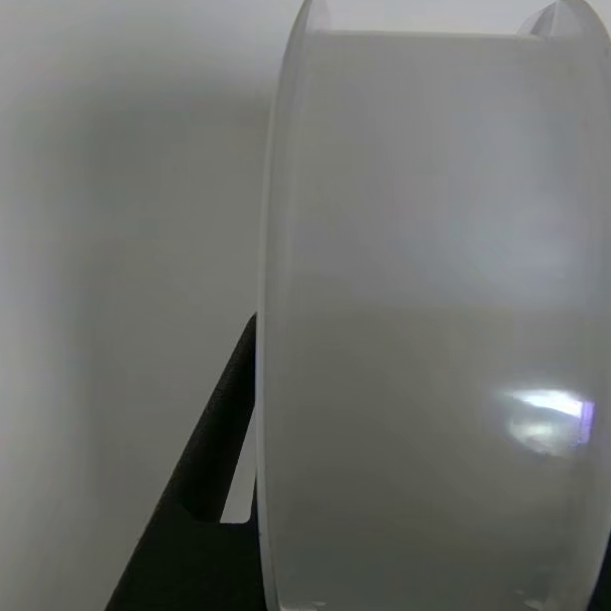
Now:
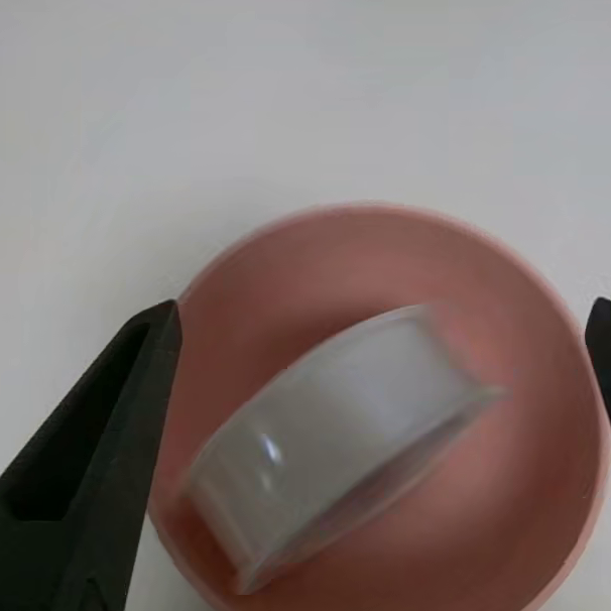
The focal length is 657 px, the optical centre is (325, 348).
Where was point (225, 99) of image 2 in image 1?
out of view
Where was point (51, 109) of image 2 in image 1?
out of view
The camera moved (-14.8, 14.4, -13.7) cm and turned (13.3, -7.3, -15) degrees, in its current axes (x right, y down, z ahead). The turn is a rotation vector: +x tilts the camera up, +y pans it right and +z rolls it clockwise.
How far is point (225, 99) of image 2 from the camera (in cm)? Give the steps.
Match in image 1: out of view, so can't triangulate
Depth by eye ≈ 34.4 cm
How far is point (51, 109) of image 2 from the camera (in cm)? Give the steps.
Match in image 1: out of view, so can't triangulate
Depth by eye ≈ 34.1 cm
